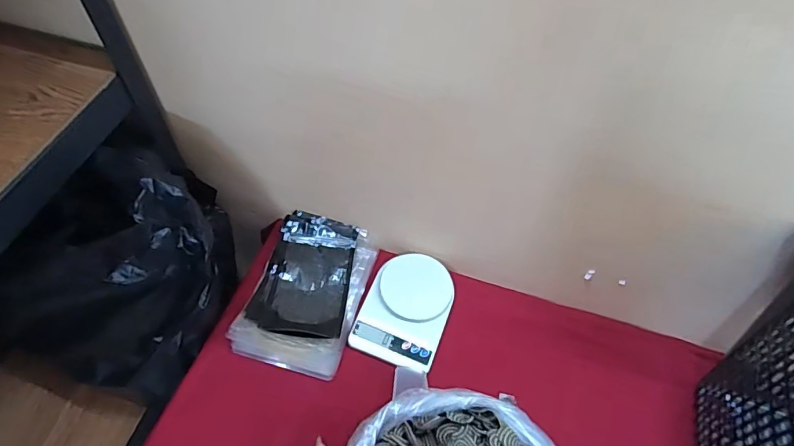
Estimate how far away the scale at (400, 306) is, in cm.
72.6
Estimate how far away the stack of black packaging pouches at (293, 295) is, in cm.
72.7
